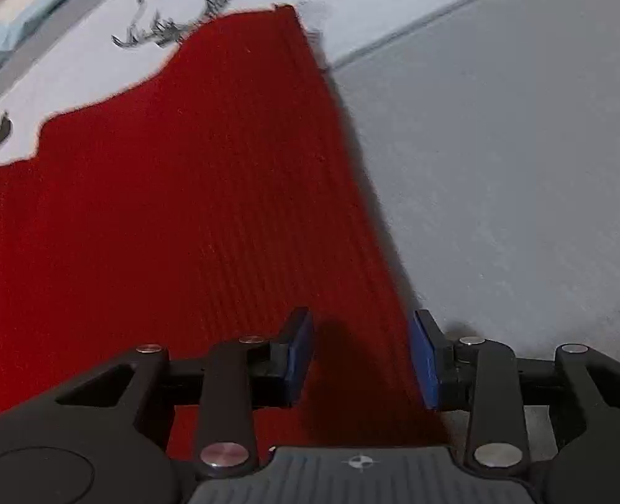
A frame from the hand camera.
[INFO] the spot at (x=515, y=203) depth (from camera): 8in
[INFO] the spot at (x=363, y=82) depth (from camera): 10in
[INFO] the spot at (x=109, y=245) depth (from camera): 10in
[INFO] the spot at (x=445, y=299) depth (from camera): 8in
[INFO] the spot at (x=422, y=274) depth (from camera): 8in
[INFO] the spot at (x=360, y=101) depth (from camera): 10in
